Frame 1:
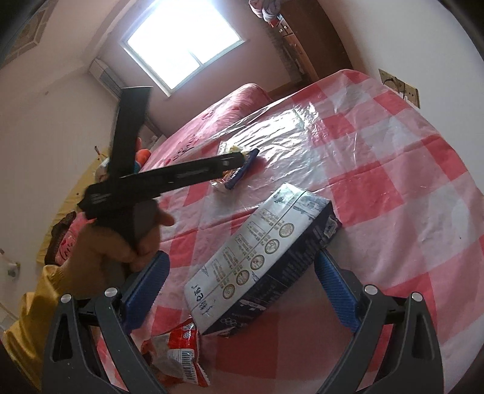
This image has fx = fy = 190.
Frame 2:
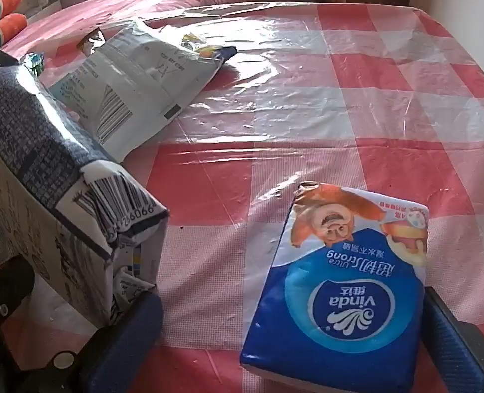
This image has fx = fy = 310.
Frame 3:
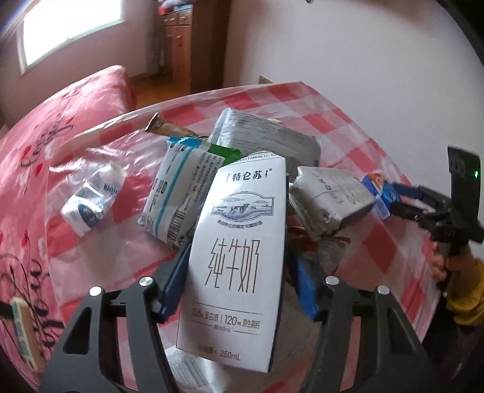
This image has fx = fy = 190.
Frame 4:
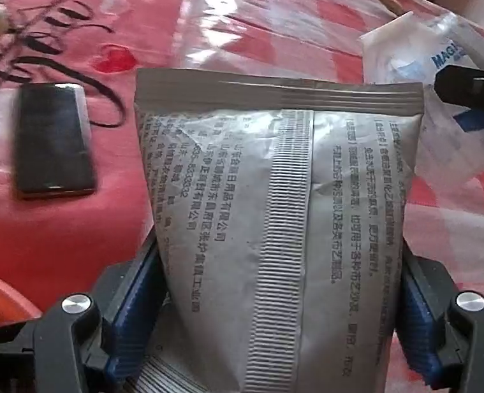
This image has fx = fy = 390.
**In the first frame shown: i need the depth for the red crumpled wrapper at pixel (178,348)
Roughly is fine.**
around 11 cm

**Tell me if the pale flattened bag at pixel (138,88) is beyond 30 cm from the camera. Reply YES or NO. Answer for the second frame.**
NO

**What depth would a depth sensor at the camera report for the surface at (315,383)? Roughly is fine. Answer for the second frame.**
around 7 cm

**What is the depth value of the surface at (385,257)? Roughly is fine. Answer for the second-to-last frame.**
around 18 cm

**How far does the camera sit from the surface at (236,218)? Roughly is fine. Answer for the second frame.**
around 14 cm

